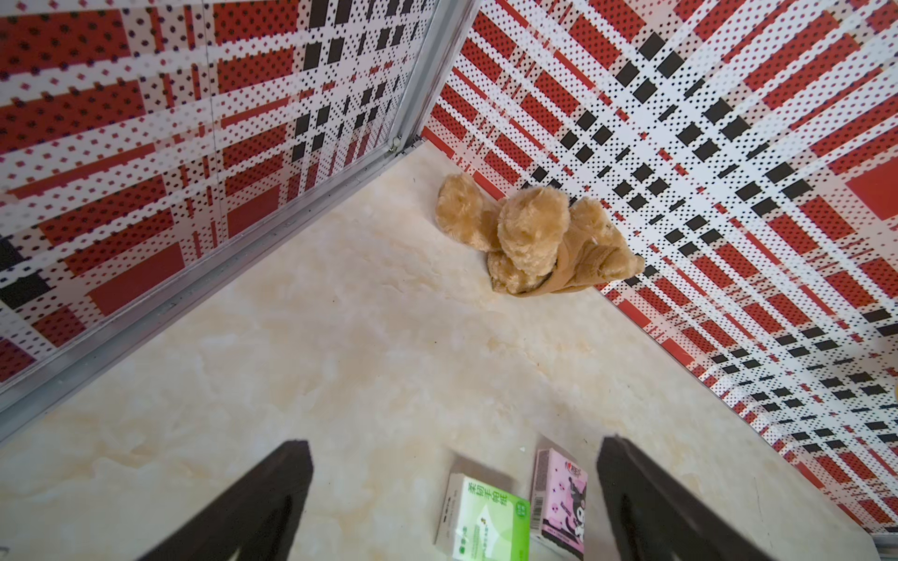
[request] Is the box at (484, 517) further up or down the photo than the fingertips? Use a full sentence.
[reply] In the photo, the box at (484, 517) appears further down.
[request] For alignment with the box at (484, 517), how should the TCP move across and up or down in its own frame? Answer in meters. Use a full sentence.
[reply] The alignment correction needed for the box at (484, 517) in gripper coordinates is 0.027m right and 0.198m down.
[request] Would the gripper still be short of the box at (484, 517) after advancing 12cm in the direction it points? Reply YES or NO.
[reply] NO
